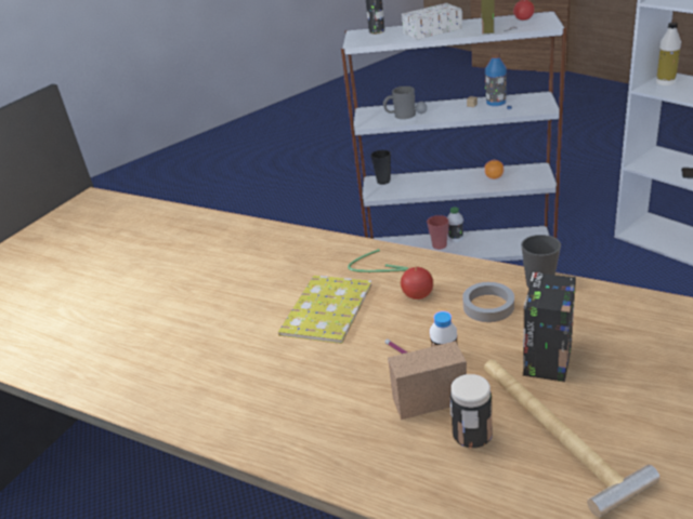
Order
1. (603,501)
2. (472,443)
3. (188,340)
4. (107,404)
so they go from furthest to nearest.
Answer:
1. (188,340)
2. (107,404)
3. (472,443)
4. (603,501)

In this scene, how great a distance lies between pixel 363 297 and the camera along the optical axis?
146.5 centimetres

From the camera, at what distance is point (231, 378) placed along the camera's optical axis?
1.320m

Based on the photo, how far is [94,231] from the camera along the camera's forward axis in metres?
1.854

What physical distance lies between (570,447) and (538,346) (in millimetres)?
179

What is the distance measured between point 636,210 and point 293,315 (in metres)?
1.745

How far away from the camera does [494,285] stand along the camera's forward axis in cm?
141.4

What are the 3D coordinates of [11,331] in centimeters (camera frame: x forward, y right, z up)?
(153.2, -70.0, -15.1)

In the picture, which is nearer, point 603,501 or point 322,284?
point 603,501

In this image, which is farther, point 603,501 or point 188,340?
point 188,340

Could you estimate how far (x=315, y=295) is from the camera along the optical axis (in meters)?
1.485

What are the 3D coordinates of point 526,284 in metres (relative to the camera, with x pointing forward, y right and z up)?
(1.435, 0.363, -0.051)

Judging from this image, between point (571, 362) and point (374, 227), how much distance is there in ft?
5.675

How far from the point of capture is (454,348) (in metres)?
1.170

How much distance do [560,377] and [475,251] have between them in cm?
147.5

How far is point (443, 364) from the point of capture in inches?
44.93

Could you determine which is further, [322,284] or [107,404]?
[322,284]

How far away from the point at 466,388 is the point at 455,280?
17.38 inches

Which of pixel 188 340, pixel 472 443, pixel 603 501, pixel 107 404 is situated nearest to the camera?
pixel 603 501

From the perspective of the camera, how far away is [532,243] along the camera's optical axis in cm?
142.3

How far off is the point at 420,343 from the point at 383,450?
261 mm

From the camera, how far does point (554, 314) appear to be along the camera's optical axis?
44.56 inches

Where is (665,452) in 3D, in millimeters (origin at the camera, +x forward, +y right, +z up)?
(1057, 477, -289)
